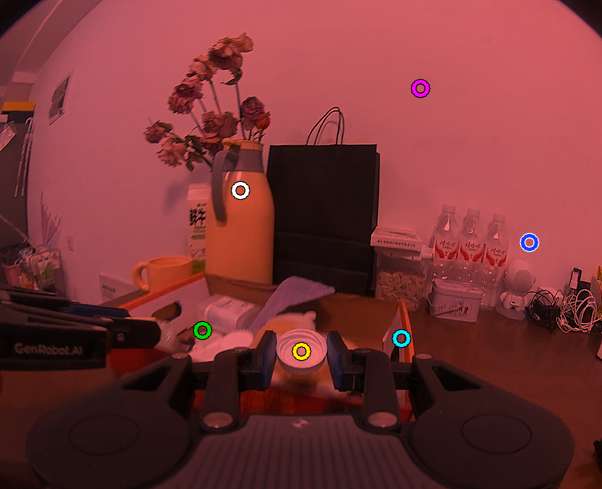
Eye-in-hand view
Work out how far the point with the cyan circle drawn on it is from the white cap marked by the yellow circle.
They're about 207 millimeters apart.

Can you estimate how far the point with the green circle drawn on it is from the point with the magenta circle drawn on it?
Straight line: 704 millimeters.

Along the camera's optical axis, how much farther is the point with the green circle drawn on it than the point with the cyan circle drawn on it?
Estimated 103 millimeters.

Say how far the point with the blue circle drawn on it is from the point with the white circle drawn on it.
About 671 millimeters apart.

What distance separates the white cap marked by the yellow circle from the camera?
Estimated at 133 millimeters.

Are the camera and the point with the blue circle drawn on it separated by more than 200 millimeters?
yep

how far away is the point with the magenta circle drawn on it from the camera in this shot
527 millimeters from the camera.

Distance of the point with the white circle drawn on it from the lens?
Close to 485 millimeters.

